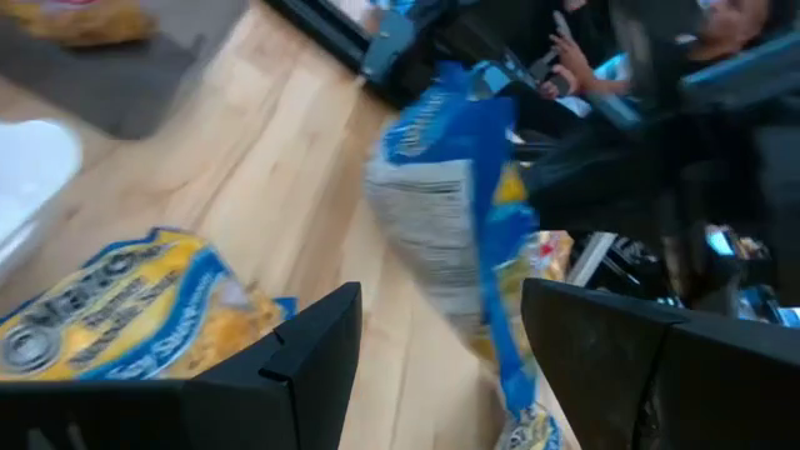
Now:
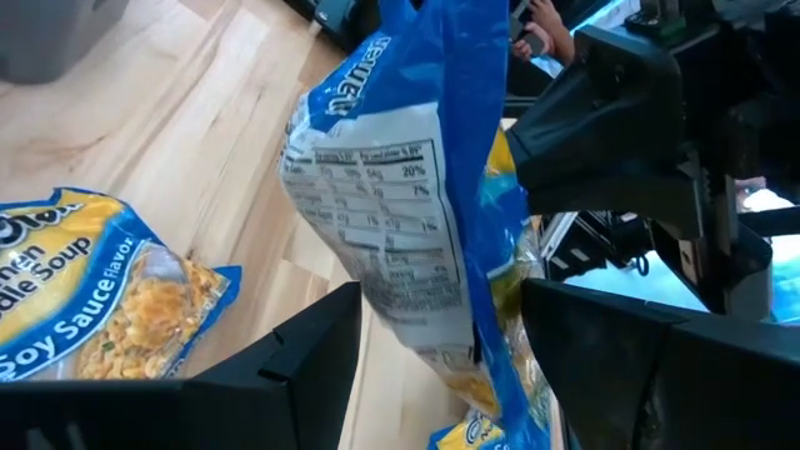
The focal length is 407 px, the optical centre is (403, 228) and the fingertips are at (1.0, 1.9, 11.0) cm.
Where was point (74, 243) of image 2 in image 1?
[168, 275]
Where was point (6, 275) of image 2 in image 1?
[121, 300]
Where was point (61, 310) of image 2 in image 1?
[158, 332]
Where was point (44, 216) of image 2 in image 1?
[146, 253]
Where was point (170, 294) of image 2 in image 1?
[240, 321]
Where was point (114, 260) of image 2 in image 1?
[197, 290]
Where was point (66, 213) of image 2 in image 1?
[162, 250]
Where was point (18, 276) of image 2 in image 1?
[129, 301]
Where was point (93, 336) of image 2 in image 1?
[181, 355]
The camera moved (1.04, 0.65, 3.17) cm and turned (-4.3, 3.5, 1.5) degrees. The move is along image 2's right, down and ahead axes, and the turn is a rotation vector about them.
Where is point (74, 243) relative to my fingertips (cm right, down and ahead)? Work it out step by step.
Same point in image 1: (168, 275)
Lens distortion: small
Corrected for the turn = (168, 275) rotated by (4.3, -3.5, -1.5) degrees = (136, 252)
Parallax in x = 136 - 74 = 62 px
Pixels from centre = 136 - 403 = -267 px
Depth = (focal length × move right - pixels from centre × move ahead) / parallax = (407 × 1.04 - (-267) × 3.17) / 62 = (423.28 - (-846.39)) / 62 = 1269.67 / 62 = 20.5 cm
Right of the camera ≈ -16.9 cm
Down from the camera ≈ 0.7 cm
Offset = (right, down, depth) - fingertips = (-16.9, 0.7, 20.5) - (1.0, 1.9, 11.0) = (-17.9, -1.2, 9.5) cm
Between the fingers? no
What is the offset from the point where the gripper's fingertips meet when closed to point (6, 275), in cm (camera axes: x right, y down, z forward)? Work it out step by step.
Same point in image 1: (121, 300)
Lens distortion: small
Corrected for the turn = (121, 300) rotated by (4.3, -3.5, -1.5) degrees = (88, 279)
Parallax in x = 88 - 6 = 82 px
Pixels from centre = 88 - 403 = -315 px
Depth = (focal length × move right - pixels from centre × move ahead) / parallax = (407 × 1.04 - (-315) × 3.17) / 82 = (423.28 - (-998.55)) / 82 = 1421.83 / 82 = 17.3 cm
Right of the camera ≈ -17.1 cm
Down from the camera ≈ 2.0 cm
Offset = (right, down, depth) - fingertips = (-17.1, 2.0, 17.3) - (1.0, 1.9, 11.0) = (-18.1, 0.1, 6.3) cm
Between the fingers? no
